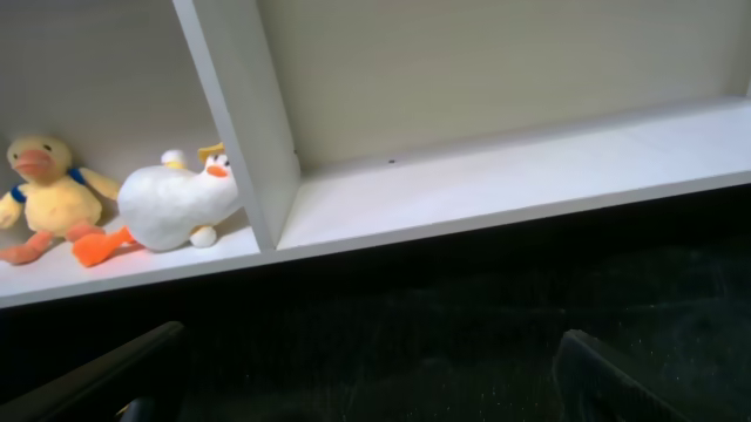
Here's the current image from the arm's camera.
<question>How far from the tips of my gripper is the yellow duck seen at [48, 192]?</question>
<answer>about 17.3 in</answer>
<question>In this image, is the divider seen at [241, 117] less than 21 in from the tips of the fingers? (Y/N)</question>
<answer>Y</answer>
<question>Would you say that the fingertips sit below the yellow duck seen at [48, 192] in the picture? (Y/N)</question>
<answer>Y</answer>
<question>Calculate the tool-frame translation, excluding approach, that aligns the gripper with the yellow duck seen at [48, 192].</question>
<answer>left by 13.2 in and down by 3.5 in</answer>
